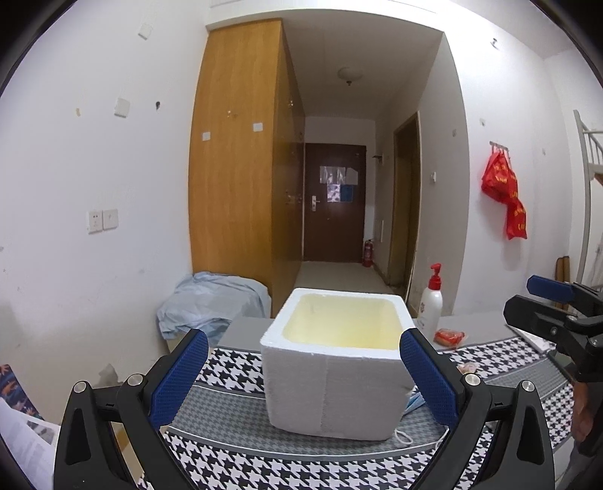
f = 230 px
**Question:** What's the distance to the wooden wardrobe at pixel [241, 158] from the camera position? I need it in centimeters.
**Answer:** Roughly 131 cm.

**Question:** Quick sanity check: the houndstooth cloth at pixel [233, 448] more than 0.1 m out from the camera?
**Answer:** Yes

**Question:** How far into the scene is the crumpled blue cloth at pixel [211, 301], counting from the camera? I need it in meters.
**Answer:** The camera is 1.21 m from the crumpled blue cloth at pixel [211, 301].

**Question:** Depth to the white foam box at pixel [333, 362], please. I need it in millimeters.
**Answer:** 217 mm from the camera.

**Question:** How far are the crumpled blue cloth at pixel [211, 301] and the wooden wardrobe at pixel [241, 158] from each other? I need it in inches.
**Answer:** approx 35 in

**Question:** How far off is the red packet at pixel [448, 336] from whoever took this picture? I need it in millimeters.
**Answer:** Estimated at 453 mm.

